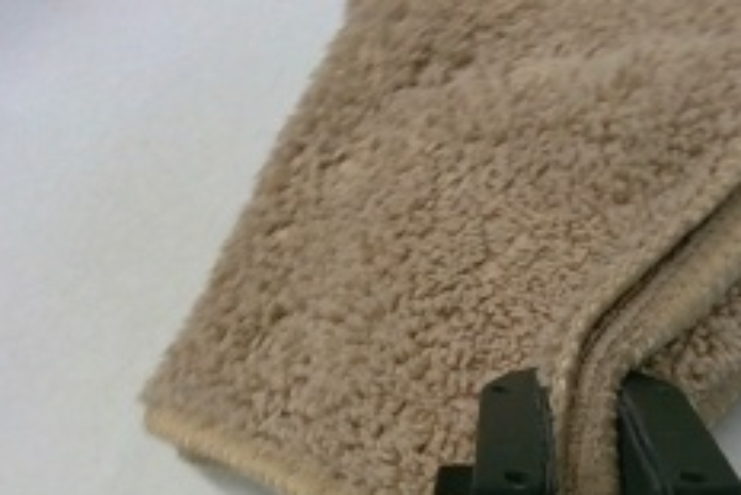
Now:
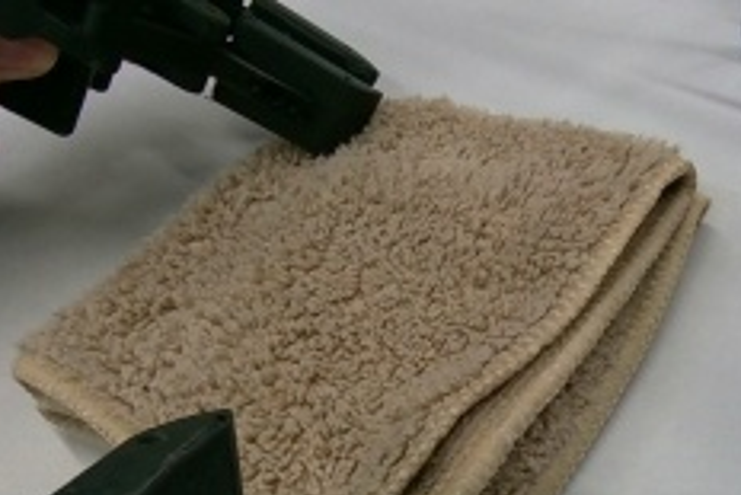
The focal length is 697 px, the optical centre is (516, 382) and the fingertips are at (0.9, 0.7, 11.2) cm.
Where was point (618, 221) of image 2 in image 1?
out of view
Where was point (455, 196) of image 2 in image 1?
[562, 100]
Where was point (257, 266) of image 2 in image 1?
[361, 243]
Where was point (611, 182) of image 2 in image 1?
out of view
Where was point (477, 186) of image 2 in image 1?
[586, 80]
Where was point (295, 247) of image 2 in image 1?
[398, 210]
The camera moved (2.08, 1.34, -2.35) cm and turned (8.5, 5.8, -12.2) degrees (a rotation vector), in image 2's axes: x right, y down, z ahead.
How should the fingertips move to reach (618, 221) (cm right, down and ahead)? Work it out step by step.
Match in image 1: out of view, so can't triangulate
Depth by eye ≈ 15.2 cm
Right of the camera = (x - centre x) × depth / focal length = (618 - 516) × 15.2 / 697 = 2.2 cm
Down from the camera = (y - centre y) × depth / focal length = (221 - 382) × 15.2 / 697 = -3.5 cm
From the fingertips = (right, down, depth) - fingertips = (2.2, -3.5, 15.2) - (0.9, 0.7, 11.2) = (1.3, -4.2, 4.0) cm
Is that point where the fingertips would close? no
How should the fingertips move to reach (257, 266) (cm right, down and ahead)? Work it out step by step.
Match in image 1: (361, 243)
Lens distortion: small
With the camera's turn undone = (361, 243) rotated by (-8.5, -5.8, 12.2) degrees = (312, 308)
Shift in x = 312 - 257 = 55 px
Pixels from centre = 312 - 516 = -204 px
Depth = (focal length × move right - pixels from centre × move ahead) / shift = (697 × 2.08 - (-204) × (-2.35)) / 55 = (1449.76 - 479.4) / 55 = 970.36 / 55 = 17.6 cm
Right of the camera = (x - centre x) × depth / focal length = (257 - 516) × 17.6 / 697 = -6.5 cm
Down from the camera = (y - centre y) × depth / focal length = (266 - 382) × 17.6 / 697 = -2.9 cm
From the fingertips = (right, down, depth) - fingertips = (-6.5, -2.9, 17.6) - (0.9, 0.7, 11.2) = (-7.4, -3.6, 6.4) cm
Is that point where the fingertips would close? no
